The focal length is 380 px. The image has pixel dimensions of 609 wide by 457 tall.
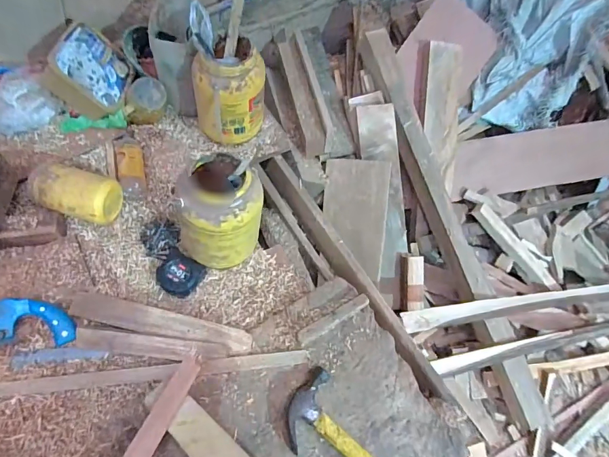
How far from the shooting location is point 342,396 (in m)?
0.66

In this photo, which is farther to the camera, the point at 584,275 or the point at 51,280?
the point at 584,275

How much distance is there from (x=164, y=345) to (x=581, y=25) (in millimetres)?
1329

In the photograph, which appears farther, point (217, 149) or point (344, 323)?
point (217, 149)

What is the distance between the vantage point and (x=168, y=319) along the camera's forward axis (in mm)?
670

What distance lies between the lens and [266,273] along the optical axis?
77.7 cm

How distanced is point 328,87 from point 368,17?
0.24 m

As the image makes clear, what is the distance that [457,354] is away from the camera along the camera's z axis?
1159 mm

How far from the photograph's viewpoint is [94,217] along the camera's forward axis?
0.68 meters

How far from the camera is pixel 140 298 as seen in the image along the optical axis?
27.73 inches

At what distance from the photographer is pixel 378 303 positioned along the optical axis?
0.80 m

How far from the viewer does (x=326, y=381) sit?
26.01 inches

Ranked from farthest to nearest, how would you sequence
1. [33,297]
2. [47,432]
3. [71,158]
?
1. [71,158]
2. [33,297]
3. [47,432]

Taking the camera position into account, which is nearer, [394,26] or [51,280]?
[51,280]

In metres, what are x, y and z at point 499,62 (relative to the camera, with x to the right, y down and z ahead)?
(0.550, -0.475, 1.164)

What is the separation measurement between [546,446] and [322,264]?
0.99 metres

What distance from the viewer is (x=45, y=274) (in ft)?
2.14

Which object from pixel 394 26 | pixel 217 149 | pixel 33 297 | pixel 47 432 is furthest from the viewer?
pixel 394 26

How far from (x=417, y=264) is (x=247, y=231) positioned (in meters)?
0.61

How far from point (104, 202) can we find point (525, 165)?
4.033ft

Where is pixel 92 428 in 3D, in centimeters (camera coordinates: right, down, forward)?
(-34.6, 32.7, 58.0)

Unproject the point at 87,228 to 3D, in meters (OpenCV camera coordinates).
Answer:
(-0.445, 0.000, 0.727)

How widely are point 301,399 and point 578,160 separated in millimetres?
1190
